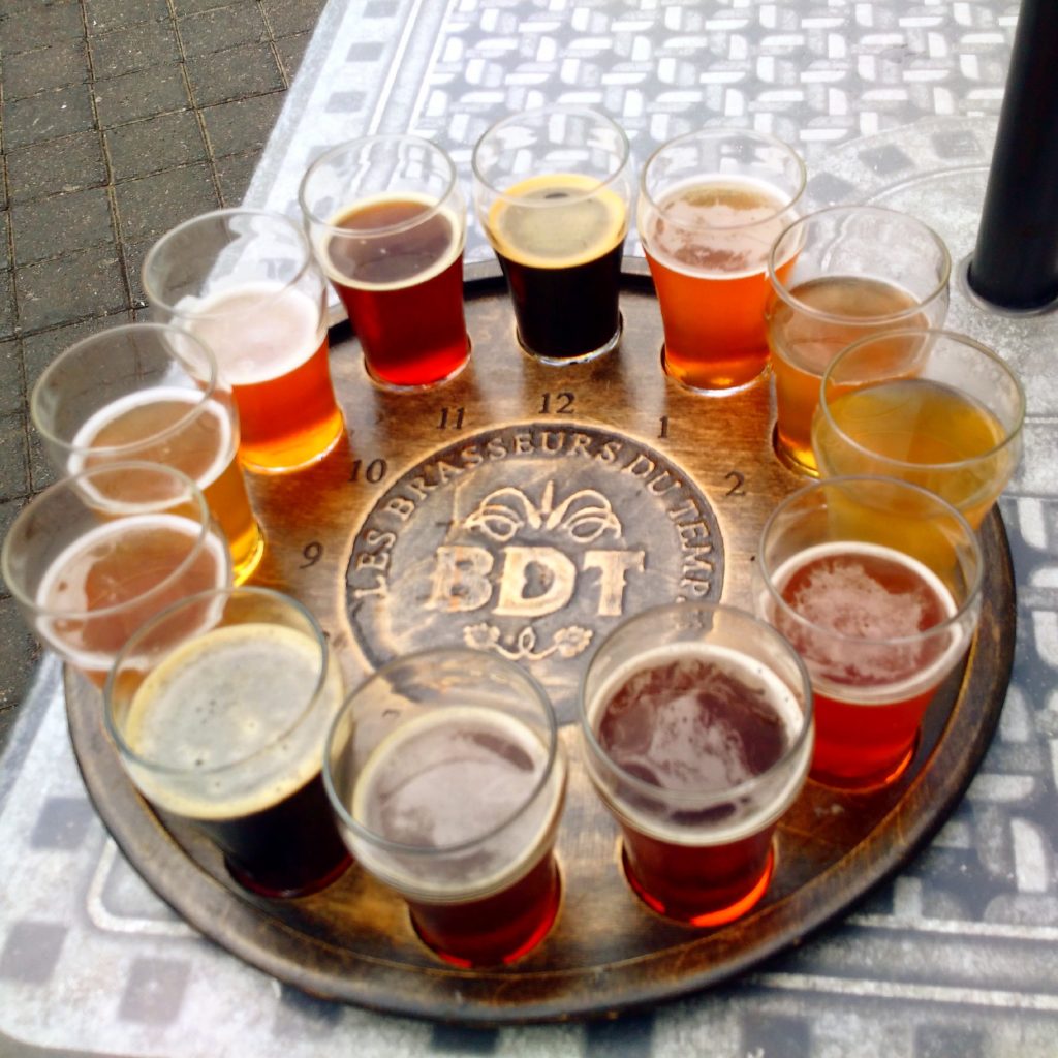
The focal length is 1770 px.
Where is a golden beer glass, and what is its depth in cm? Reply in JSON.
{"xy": [843, 303], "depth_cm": 66.6}
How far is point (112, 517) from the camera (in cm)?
61.7
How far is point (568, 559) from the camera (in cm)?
63.8
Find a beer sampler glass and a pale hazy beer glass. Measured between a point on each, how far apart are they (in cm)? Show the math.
Beer sampler glass: pixel (454, 797), depth: about 54.1 cm
Pale hazy beer glass: pixel (255, 325), depth: about 67.2 cm
Offset in the image plane: about 17.8 cm
Depth offset = 67.2 - 54.1 = 13.1 cm
Straight-line distance = sqrt(offset in the image plane^2 + depth offset^2) = sqrt(17.8^2 + 13.1^2) = 22.1 cm
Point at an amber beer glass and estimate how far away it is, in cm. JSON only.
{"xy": [697, 752], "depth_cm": 53.5}
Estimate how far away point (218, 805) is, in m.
0.540
